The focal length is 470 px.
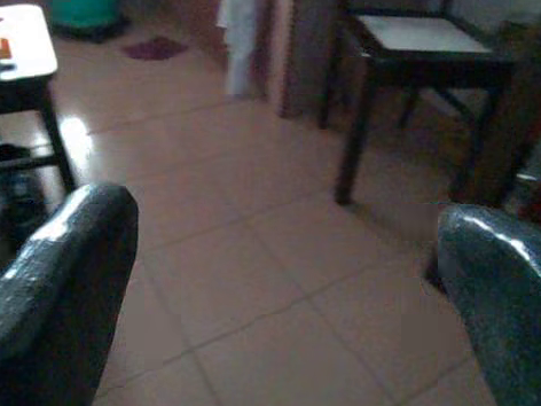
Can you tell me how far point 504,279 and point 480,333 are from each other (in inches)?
0.54

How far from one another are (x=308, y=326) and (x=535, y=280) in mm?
921

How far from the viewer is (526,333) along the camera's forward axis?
0.073 meters

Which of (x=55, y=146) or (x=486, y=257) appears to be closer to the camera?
(x=486, y=257)

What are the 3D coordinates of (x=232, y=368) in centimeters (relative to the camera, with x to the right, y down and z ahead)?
(-7.2, 30.6, 87.6)

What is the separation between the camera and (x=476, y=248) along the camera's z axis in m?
0.087

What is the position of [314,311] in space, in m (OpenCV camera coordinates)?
(0.090, 0.225, 0.987)

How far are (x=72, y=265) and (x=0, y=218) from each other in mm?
899

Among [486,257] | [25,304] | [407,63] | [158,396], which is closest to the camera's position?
[25,304]

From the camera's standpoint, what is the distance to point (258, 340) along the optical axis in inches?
36.41

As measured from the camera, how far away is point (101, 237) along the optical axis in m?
0.079

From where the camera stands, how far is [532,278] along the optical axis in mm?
72

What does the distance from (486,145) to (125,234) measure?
2.965ft

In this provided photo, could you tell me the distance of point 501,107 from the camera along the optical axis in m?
0.842

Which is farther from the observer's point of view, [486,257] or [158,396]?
[158,396]

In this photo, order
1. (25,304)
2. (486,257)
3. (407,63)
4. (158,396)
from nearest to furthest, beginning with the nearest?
(25,304), (486,257), (158,396), (407,63)

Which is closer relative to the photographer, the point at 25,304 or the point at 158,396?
the point at 25,304

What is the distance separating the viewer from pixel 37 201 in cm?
89.1

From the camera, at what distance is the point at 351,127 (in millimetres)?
1111

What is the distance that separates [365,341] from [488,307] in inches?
36.18

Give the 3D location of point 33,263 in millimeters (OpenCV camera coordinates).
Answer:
(-34, 9, 67)

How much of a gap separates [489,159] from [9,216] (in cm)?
89.3

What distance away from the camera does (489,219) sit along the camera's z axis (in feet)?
0.289
